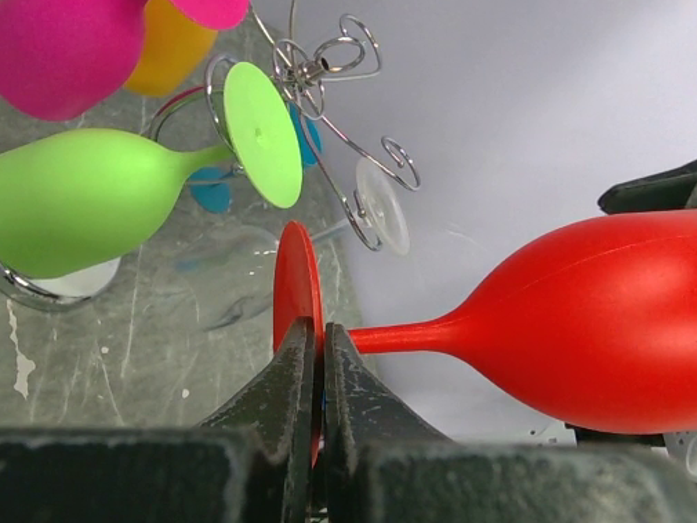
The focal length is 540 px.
### How much extra depth does the spot at pixel (x=416, y=83) have over the spot at pixel (x=73, y=82) in millimeters? Number only.
632

### How far is the spot at pixel (x=73, y=82) away from the spot at pixel (x=678, y=424) in millimeters? Number only.
352

### Is the spot at pixel (x=55, y=62) nearer the camera than the spot at pixel (x=678, y=424) is?
No

### What is the direct line distance between the spot at pixel (x=55, y=62) and the spot at pixel (x=416, y=83) in millimeters? Number only.
735

### Tell me how far it is between the spot at pixel (x=392, y=240) and the spot at pixel (x=163, y=149). Answer in millimeters. Number only.
150

